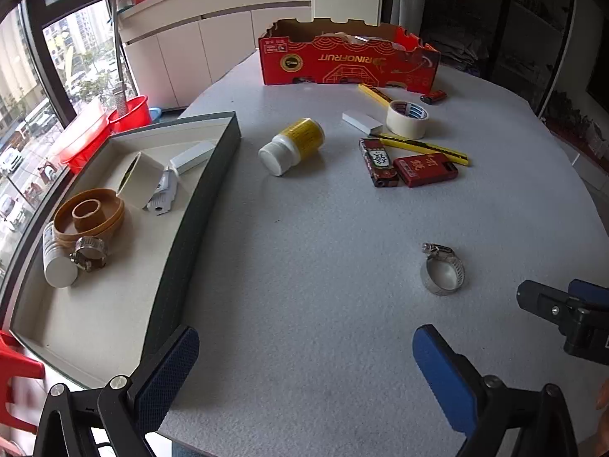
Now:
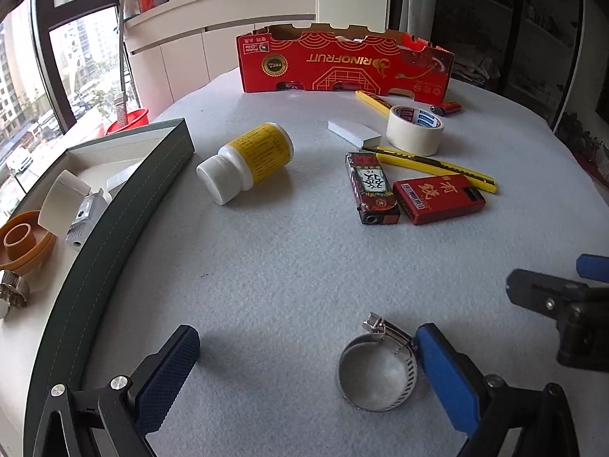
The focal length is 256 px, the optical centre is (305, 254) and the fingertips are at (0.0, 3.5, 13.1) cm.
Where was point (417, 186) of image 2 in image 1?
[410, 161]
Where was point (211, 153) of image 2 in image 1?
[259, 138]
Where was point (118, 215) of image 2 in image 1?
[205, 184]
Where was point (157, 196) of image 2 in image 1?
[223, 171]
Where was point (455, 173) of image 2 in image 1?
[437, 151]
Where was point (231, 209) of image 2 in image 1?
[285, 178]
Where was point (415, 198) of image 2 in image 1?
[408, 169]
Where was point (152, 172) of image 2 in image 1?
[222, 152]
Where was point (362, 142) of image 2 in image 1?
[369, 130]
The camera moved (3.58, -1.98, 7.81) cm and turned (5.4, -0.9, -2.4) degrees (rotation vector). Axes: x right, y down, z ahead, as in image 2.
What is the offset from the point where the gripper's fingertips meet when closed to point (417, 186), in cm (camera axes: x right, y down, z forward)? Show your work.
In image 1: (410, 161)
Lens distortion: too large to triangulate
Estimated depth ~ 15.9 cm
Right of the camera ~ 7.7 cm
Down from the camera ~ -4.6 cm
Offset = (right, down, depth) - fingertips = (7.7, -4.6, 15.9) - (0.0, 3.5, 13.1) = (7.7, -8.1, 2.8) cm
Is that point where the fingertips would close? no
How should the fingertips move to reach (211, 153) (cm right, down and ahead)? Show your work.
In image 1: (259, 138)
Lens distortion: too large to triangulate
Estimated depth ~ 20.6 cm
Right of the camera ~ -8.4 cm
Down from the camera ~ -9.1 cm
Offset = (right, down, depth) - fingertips = (-8.4, -9.1, 20.6) - (0.0, 3.5, 13.1) = (-8.4, -12.6, 7.5) cm
Is that point where the fingertips would close? no
